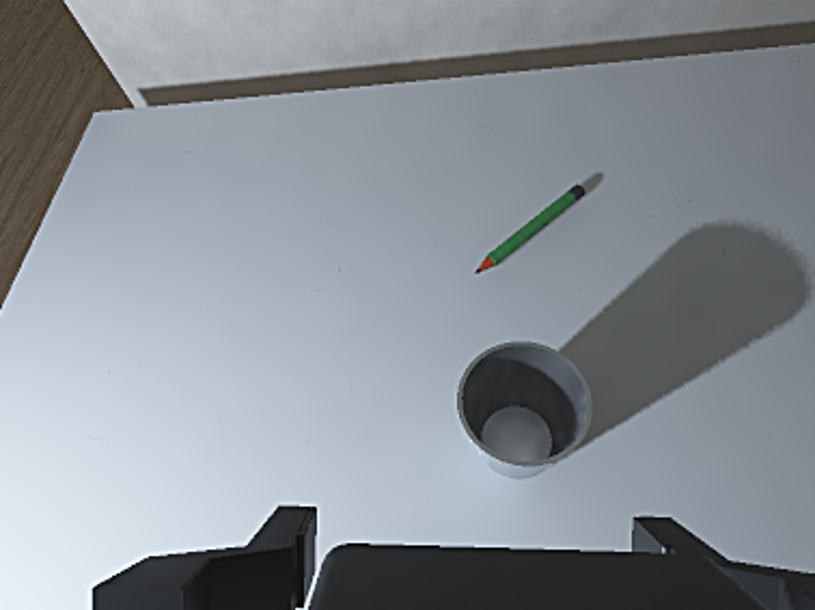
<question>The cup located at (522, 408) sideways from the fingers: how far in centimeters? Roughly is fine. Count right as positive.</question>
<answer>7</answer>
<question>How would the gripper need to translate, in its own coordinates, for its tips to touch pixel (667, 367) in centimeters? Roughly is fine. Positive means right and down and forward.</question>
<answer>(18, -1, 26)</answer>
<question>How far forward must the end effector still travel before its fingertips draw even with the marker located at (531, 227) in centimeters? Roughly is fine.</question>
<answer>33</answer>
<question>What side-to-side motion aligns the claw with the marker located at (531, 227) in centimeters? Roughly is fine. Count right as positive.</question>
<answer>9</answer>
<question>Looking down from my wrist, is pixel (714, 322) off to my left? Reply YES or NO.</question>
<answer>NO.</answer>
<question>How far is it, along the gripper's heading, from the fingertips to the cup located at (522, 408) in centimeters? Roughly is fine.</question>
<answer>25</answer>
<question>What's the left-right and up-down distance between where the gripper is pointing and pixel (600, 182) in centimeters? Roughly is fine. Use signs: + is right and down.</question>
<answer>(16, -17)</answer>
